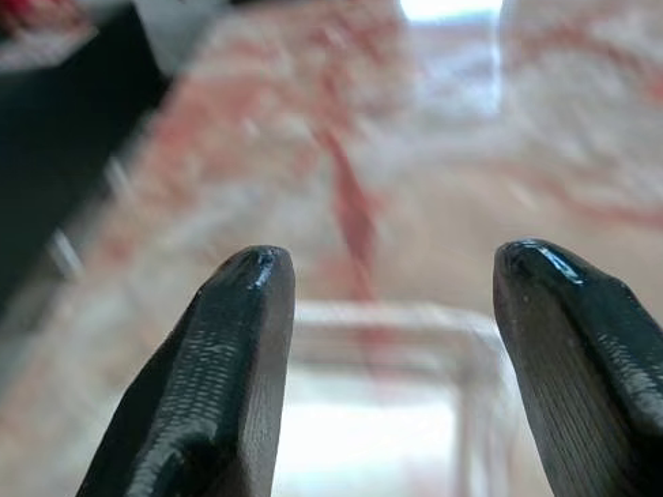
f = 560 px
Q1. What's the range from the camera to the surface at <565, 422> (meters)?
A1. 0.074 meters.

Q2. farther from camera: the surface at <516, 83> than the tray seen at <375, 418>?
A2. Yes.

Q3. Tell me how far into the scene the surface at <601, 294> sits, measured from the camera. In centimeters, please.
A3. 7.4 centimeters.

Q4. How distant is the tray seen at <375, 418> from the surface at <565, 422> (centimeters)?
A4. 12.9 centimeters.

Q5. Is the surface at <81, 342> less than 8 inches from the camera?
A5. No.

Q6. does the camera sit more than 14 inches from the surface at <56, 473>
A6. No.

